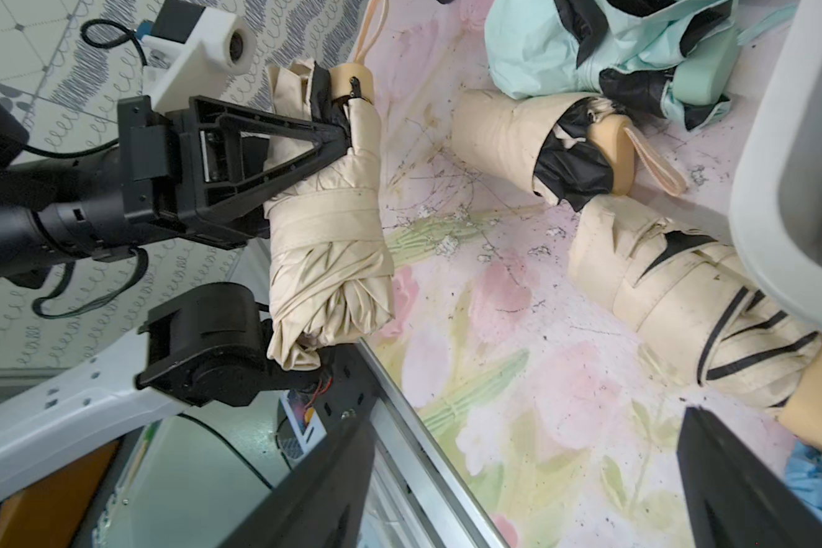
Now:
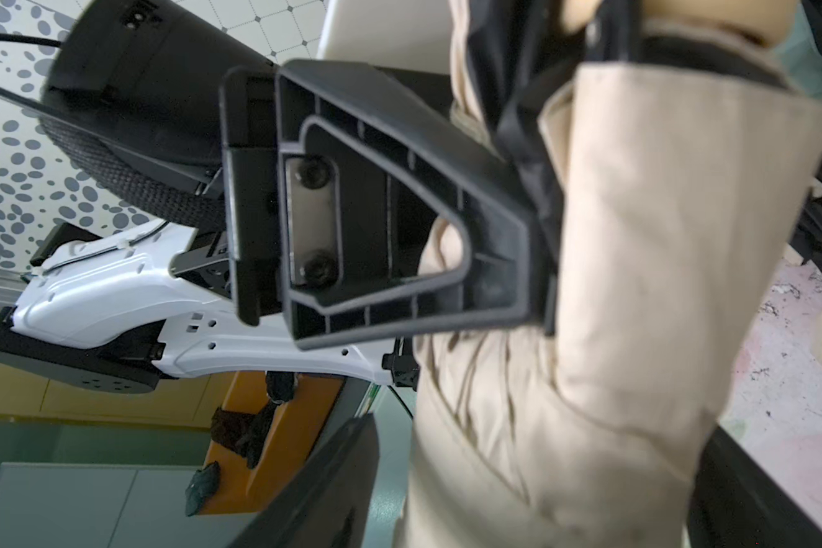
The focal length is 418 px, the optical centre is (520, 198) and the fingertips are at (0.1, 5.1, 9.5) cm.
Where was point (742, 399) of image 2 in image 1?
[525, 331]
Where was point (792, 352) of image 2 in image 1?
[560, 283]
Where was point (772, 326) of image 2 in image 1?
[547, 264]
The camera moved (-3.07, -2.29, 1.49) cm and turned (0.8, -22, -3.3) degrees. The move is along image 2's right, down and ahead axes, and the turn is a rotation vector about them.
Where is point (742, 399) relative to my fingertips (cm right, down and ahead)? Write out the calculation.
Same point in image 1: (525, 331)
Lens distortion: small
Corrected for the turn = (525, 331) rotated by (-0.8, 22, 3.3) degrees = (686, 353)
Shift in x = 686 - 742 = -56 px
Pixels from centre = 686 - 520 = 166 px
Depth = (focal length * move right - pixels from centre * move ahead) / shift = (418 * (-3.07) - 166 * 1.49) / (-56) = (-1283.26 - 247.34) / (-56) = -1530.6 / (-56) = 27.3 cm
Right of the camera ~ 14.5 cm
Down from the camera ~ 12.3 cm
From the fingertips = (right, down, depth) - fingertips = (14.5, 12.3, 27.3) - (0.1, 5.1, 9.5) = (14.4, 7.2, 17.8) cm
Is that point where the fingertips would close? no
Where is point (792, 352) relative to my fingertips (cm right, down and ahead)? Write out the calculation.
Same point in image 1: (560, 283)
Lens distortion: small
Corrected for the turn = (560, 283) rotated by (-0.8, 22, 3.3) degrees = (731, 307)
Shift in x = 731 - 792 = -61 px
Pixels from centre = 731 - 520 = 211 px
Depth = (focal length * move right - pixels from centre * move ahead) / shift = (418 * (-3.07) - 211 * 1.49) / (-61) = (-1283.26 - 314.39) / (-61) = -1597.65 / (-61) = 26.2 cm
Right of the camera ~ 17.1 cm
Down from the camera ~ 9.0 cm
From the fingertips = (right, down, depth) - fingertips = (17.1, 9.0, 26.2) - (0.1, 5.1, 9.5) = (17.0, 3.9, 16.7) cm
Is that point where the fingertips would close? no
